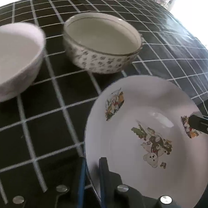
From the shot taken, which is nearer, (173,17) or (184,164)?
(184,164)

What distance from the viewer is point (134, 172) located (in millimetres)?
138

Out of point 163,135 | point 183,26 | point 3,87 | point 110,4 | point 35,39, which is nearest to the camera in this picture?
point 3,87

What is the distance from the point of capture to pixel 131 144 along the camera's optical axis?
15.2 centimetres

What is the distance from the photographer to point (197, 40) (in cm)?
42.0

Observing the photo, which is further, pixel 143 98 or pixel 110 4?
pixel 110 4

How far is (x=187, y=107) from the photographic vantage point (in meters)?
0.173

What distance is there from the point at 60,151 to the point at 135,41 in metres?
0.172

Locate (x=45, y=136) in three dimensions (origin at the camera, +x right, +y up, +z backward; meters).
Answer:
(-0.064, -0.034, -0.142)

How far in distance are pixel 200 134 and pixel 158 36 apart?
25.9cm

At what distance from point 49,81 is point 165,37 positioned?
321 mm

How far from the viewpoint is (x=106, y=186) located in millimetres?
76

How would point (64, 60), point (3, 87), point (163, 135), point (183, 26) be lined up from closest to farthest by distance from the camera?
point (3, 87) → point (163, 135) → point (64, 60) → point (183, 26)

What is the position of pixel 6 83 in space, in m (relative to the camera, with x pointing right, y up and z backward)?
(-0.098, 0.024, -0.117)

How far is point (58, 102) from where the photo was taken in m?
0.164

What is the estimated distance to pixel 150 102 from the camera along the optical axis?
17.7cm

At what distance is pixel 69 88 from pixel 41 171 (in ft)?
0.350

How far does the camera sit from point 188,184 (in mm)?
132

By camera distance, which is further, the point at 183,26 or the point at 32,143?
the point at 183,26

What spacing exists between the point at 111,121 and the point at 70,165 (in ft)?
0.214

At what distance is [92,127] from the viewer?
130 mm

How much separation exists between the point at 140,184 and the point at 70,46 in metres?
0.171

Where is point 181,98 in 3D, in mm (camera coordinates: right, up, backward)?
(108, 10, -175)
